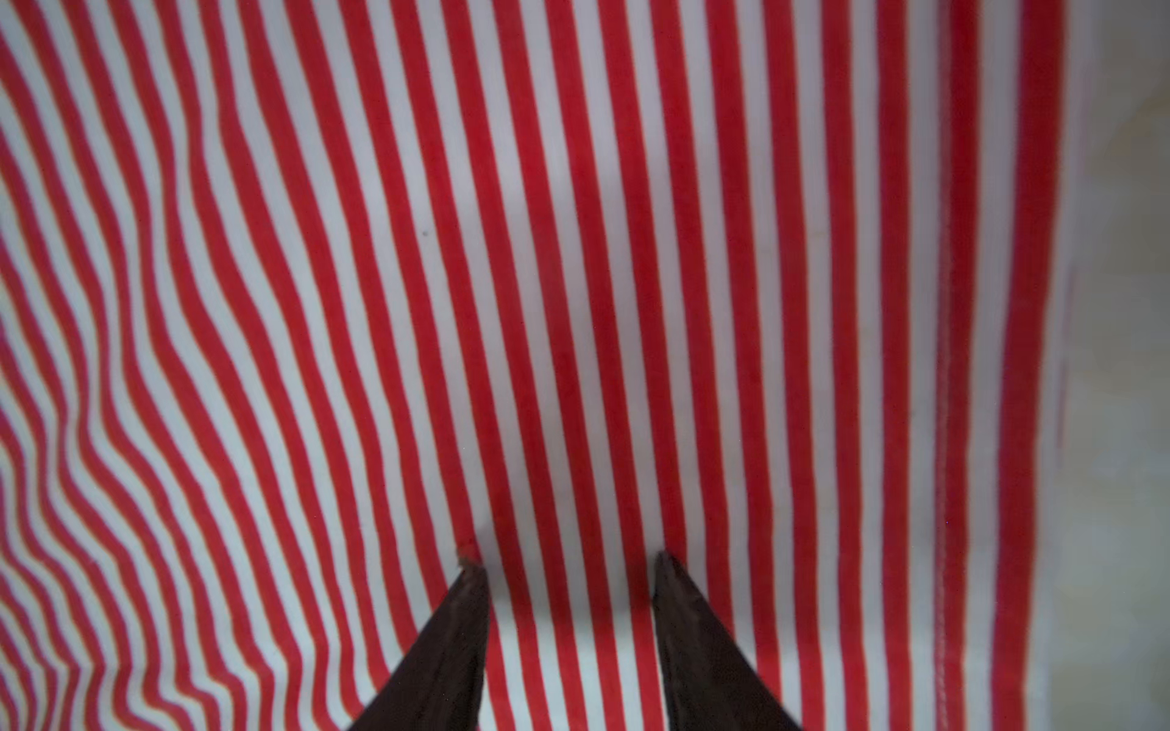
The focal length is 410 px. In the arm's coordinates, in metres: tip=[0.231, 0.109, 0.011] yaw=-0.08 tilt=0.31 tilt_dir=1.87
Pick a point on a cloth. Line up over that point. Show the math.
Cloth: pixel (550, 290)
Where the gripper would land: (567, 576)
Gap right in the image ≈ -0.004 m
Gap up in the image ≈ 0.063 m
Image right, in the arm's axes = (cos(yaw), sin(yaw)) = (cos(-0.08), sin(-0.08)) = (0.997, -0.080)
Image up, in the arm's axes = (-sin(yaw), cos(yaw)) = (0.080, 0.997)
Move = gap right × image right + gap up × image up = -0.004 × (0.997, -0.080) + 0.063 × (0.080, 0.997) = (0.001, 0.063) m
New position = tip + move = (0.231, 0.109) + (0.001, 0.063) = (0.232, 0.172) m
Length of the move = √(0.001² + 0.063²) = 0.063 m
Already lined up (within 0.02 m)? 0.063 ≥ 0.02, so no
